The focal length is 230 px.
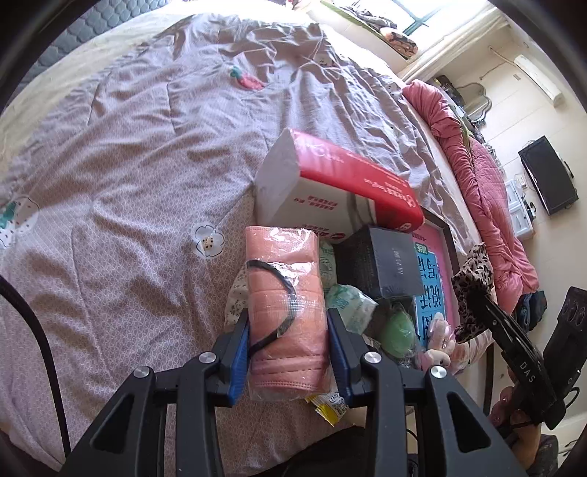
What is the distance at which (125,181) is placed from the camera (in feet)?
0.50

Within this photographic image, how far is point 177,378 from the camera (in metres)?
0.07

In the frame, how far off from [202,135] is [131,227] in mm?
128

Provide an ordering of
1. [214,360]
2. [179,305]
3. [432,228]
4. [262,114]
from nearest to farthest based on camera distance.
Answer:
[214,360]
[179,305]
[262,114]
[432,228]

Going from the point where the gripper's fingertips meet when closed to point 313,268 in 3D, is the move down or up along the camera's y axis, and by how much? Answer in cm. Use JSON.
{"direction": "up", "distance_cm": 2.9}

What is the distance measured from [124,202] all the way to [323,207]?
172mm

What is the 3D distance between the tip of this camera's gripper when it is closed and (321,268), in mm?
87

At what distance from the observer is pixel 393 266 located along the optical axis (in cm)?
20.7

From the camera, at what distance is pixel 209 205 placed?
0.19 m

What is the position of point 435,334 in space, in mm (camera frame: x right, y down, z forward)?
(209, 112, 265)

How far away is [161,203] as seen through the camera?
16.8cm

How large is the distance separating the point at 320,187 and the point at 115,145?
0.20 metres

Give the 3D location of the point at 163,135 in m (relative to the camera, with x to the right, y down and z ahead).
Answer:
(-0.135, -0.128, 0.185)

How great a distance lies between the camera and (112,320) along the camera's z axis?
4.72 inches

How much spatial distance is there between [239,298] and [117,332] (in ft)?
0.33

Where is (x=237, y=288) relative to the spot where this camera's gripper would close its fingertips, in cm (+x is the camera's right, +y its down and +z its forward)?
(-4.2, -1.0, 4.2)

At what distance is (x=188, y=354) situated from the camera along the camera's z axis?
14.7 centimetres

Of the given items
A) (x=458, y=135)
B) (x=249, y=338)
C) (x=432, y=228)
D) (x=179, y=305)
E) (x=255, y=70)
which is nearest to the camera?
(x=249, y=338)

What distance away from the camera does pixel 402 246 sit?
0.22 m

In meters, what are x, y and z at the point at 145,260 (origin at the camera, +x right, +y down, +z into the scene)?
(-0.110, 0.003, 0.144)

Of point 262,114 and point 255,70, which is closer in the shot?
point 262,114

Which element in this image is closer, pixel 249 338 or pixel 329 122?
pixel 249 338

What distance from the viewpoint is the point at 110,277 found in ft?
0.42

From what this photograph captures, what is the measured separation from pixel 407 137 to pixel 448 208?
9.03 inches

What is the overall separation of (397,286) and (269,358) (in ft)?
0.52

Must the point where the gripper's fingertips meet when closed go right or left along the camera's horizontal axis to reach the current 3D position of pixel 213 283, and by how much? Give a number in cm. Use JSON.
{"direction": "left", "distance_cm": 6.3}

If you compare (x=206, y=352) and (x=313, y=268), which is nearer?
(x=206, y=352)
